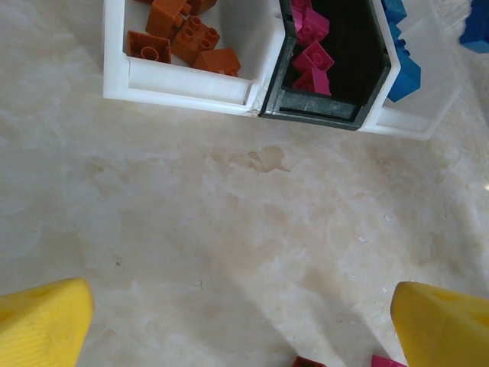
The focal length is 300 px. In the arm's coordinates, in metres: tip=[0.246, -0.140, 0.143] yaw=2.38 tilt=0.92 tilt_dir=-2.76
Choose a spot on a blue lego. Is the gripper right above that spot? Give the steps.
Blue lego: at (396, 13)
Spot straight below the gripper: (148, 295)
Error right in the picture ≈ 0.226 m
Error up in the picture ≈ 0.304 m
Picture right, in the arm's axes = (cos(yaw), sin(yaw)) = (cos(2.38), sin(2.38)) = (-0.724, 0.690)
Picture up, in the arm's axes = (-sin(yaw), cos(yaw)) = (-0.690, -0.724)
Move = error right × picture right + error up × picture up = 0.226 × (-0.724, 0.690) + 0.304 × (-0.690, -0.724) = (-0.373, -0.064) m
Goal = tip + move = (0.246, -0.140) + (-0.373, -0.064) = (-0.127, -0.204) m
Distance to move = √((-0.373)² + (-0.064)²) = 0.378 m
Lined up (within 0.02 m)? 0.378 ≥ 0.02, so no
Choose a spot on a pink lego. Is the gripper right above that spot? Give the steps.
Pink lego: at (313, 57)
Spot straight below the gripper: (148, 295)
Error right in the picture ≈ 0.135 m
Error up in the picture ≈ 0.234 m
Picture right, in the arm's axes = (cos(yaw), sin(yaw)) = (cos(2.38), sin(2.38)) = (-0.724, 0.690)
Picture up, in the arm's axes = (-sin(yaw), cos(yaw)) = (-0.690, -0.724)
Move = error right × picture right + error up × picture up = 0.135 × (-0.724, 0.690) + 0.234 × (-0.690, -0.724) = (-0.259, -0.076) m
Goal = tip + move = (0.246, -0.140) + (-0.259, -0.076) = (-0.013, -0.216) m
Distance to move = √((-0.259)² + (-0.076)²) = 0.270 m
Lined up (within 0.02 m)? 0.270 ≥ 0.02, so no
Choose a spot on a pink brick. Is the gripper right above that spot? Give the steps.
Pink brick: at (315, 30)
Spot straight below the gripper: (148, 295)
Error right in the picture ≈ 0.136 m
Error up in the picture ≈ 0.268 m
Picture right, in the arm's axes = (cos(yaw), sin(yaw)) = (cos(2.38), sin(2.38)) = (-0.724, 0.690)
Picture up, in the arm's axes = (-sin(yaw), cos(yaw)) = (-0.690, -0.724)
Move = error right × picture right + error up × picture up = 0.136 × (-0.724, 0.690) + 0.268 × (-0.690, -0.724) = (-0.283, -0.100) m
Goal = tip + move = (0.246, -0.140) + (-0.283, -0.100) = (-0.037, -0.240) m
Distance to move = √((-0.283)² + (-0.100)²) = 0.300 m
Lined up (within 0.02 m)? 0.300 ≥ 0.02, so no
